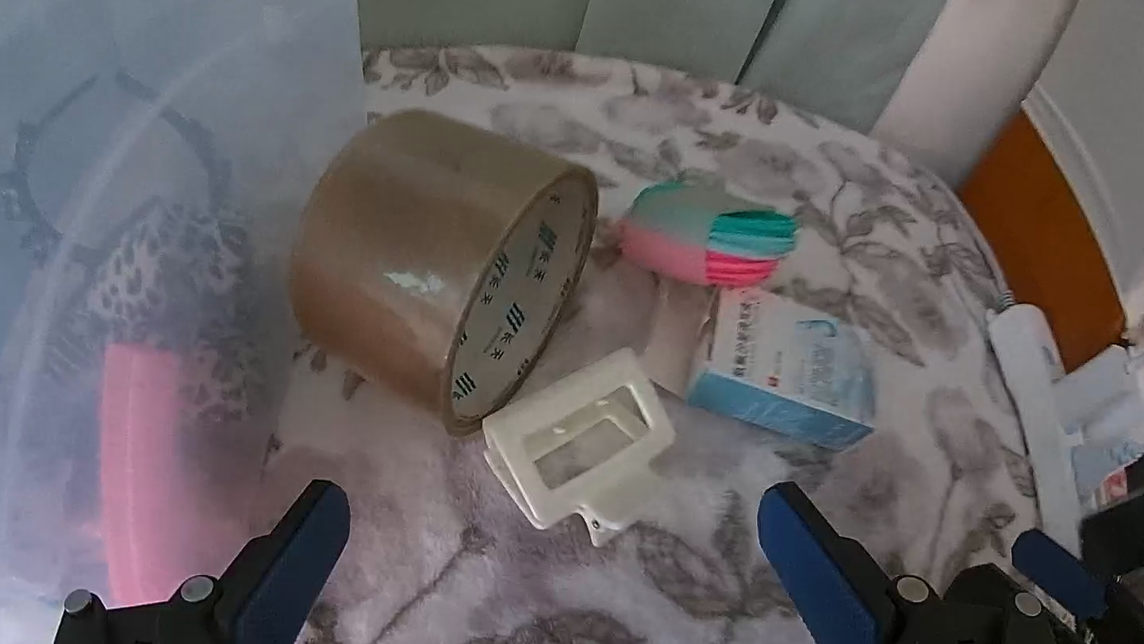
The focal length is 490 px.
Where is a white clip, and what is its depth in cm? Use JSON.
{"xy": [581, 436], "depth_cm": 16.5}
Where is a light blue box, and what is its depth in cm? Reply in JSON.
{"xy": [784, 368], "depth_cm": 15.4}
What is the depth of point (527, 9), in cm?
25.0
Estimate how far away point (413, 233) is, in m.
0.105
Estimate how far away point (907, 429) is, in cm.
17.4
